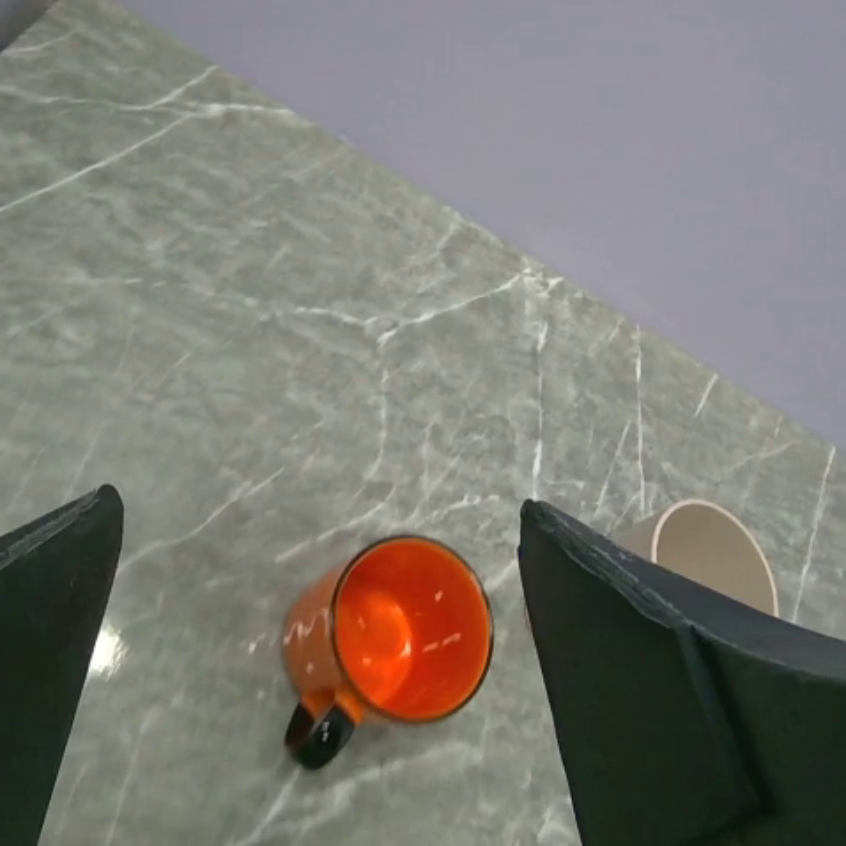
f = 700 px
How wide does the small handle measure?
30 mm
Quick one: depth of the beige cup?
401 mm
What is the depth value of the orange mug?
395 mm
